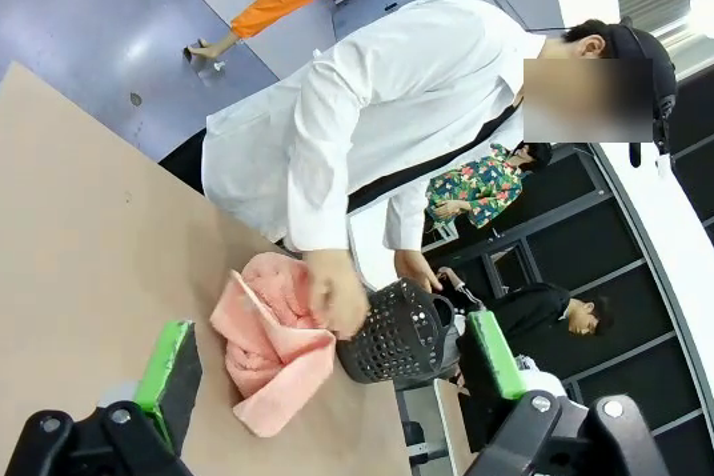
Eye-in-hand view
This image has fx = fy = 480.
Determine whether the black basket located at (397, 346) or the white shirt located at (404, 92) is closer to the camera.
The white shirt.
Camera distance of the towel located at (279, 354)? Write numbers in words.
Seven hundred forty-two millimetres.
the towel located at (279, 354), width
Write numbers in words.
One hundred seventy millimetres.
